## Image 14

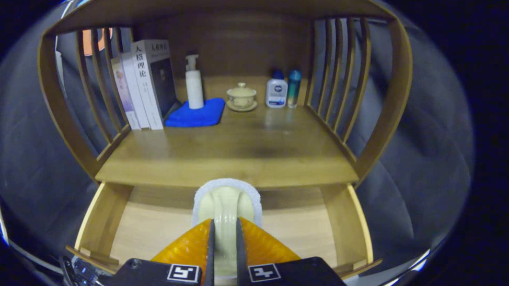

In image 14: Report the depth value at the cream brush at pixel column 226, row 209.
130 mm
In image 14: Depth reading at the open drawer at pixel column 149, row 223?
271 mm
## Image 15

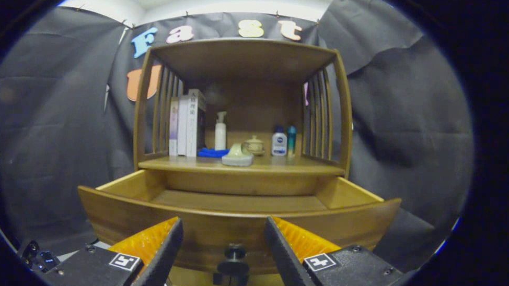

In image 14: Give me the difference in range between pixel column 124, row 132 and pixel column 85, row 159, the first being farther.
151 mm
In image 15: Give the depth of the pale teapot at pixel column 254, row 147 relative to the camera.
638 mm
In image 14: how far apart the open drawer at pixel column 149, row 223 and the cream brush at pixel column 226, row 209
281 mm
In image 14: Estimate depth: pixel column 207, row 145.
330 mm
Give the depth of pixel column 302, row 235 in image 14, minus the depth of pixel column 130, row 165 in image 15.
-620 mm
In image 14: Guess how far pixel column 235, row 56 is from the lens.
426 mm
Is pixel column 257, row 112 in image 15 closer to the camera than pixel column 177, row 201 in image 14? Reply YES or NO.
NO
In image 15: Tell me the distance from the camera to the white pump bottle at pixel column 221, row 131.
659 mm
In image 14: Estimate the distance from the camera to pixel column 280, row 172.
279 mm
